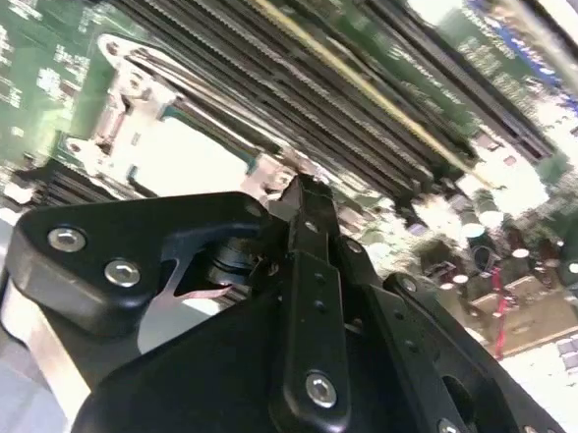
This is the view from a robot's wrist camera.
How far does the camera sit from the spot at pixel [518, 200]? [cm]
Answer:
roughly 16.6 centimetres
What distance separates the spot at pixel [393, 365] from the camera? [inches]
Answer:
roughly 3.0 inches
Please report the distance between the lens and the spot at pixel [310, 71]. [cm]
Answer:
roughly 13.7 centimetres
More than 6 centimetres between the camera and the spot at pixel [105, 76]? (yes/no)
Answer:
yes
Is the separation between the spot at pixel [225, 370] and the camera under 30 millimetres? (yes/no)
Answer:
no
